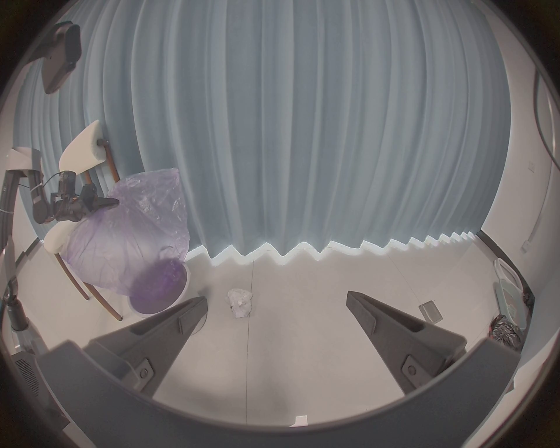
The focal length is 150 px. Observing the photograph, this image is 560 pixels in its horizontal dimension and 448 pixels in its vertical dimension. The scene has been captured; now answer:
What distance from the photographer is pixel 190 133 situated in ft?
1.497

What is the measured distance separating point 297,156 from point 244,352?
71.7 centimetres

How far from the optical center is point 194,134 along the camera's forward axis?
18.52 inches

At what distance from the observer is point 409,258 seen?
68.7cm

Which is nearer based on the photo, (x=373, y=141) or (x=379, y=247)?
(x=373, y=141)

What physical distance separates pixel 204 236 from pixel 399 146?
0.942 meters

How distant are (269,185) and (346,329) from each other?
2.061 ft

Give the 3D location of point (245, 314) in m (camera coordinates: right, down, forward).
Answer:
(-0.128, 0.337, 0.512)

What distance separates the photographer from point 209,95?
40.7 centimetres

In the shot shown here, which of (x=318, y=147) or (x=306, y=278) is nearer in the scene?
(x=318, y=147)

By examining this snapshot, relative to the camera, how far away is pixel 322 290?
1.973 ft

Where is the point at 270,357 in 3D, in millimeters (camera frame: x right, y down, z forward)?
(-28, 437, 399)

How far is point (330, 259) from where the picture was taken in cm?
74.2

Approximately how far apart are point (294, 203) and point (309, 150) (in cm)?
22.3

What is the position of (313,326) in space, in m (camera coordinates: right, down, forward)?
(0.125, 0.371, 0.479)

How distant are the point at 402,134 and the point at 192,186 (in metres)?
0.870

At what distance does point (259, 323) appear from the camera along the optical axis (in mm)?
501

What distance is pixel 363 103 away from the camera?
15.69 inches

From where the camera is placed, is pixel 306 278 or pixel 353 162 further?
pixel 306 278

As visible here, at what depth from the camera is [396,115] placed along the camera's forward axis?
40.7 cm

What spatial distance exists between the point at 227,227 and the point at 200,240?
0.670ft
